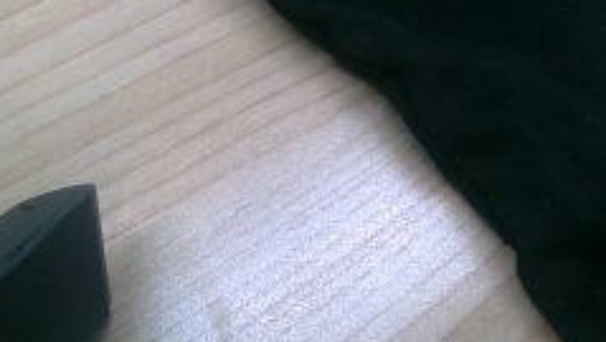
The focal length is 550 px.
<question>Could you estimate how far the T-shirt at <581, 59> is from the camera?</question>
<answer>Relative to the camera, the T-shirt at <581, 59> sits at a depth of 10.4 centimetres.</answer>
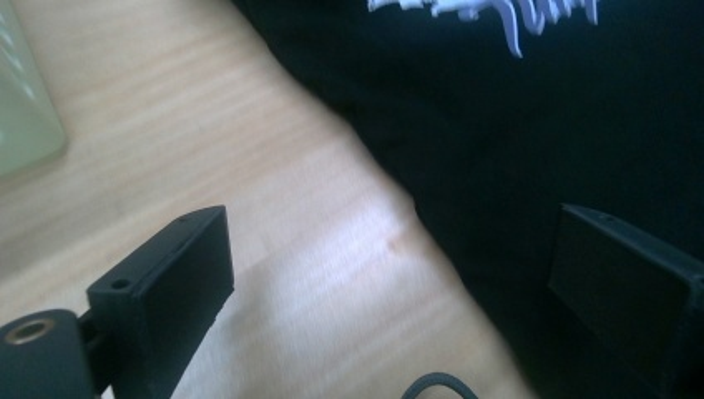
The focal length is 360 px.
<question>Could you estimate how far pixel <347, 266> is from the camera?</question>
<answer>Relative to the camera, pixel <347, 266> sits at a depth of 11.9 centimetres.</answer>
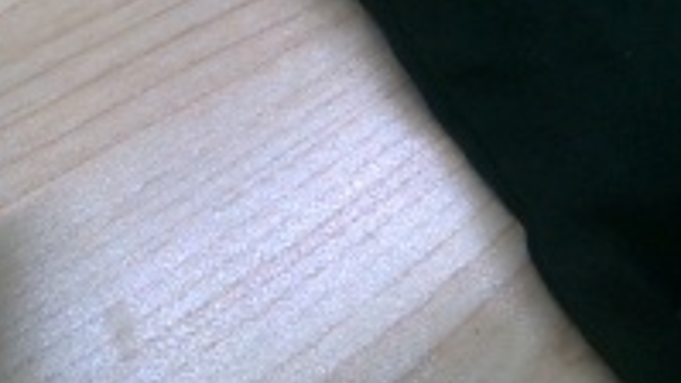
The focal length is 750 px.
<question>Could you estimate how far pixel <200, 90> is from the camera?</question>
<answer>Relative to the camera, pixel <200, 90> sits at a depth of 11.1 centimetres.</answer>
